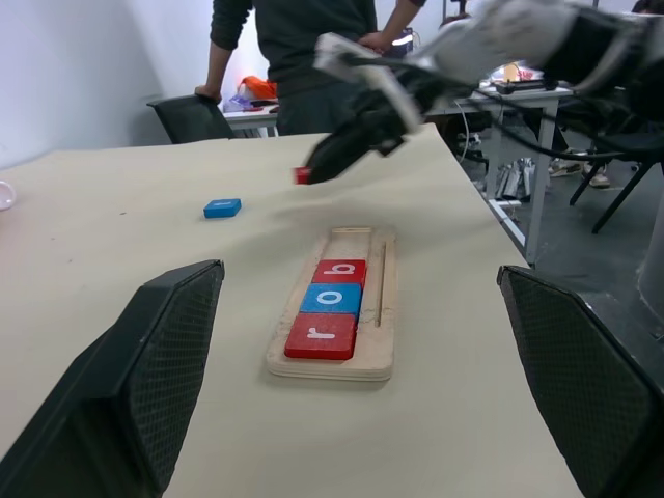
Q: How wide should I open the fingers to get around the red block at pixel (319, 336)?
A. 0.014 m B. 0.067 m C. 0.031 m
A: C.
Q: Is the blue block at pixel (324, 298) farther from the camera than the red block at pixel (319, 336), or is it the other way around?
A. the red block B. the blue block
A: B.
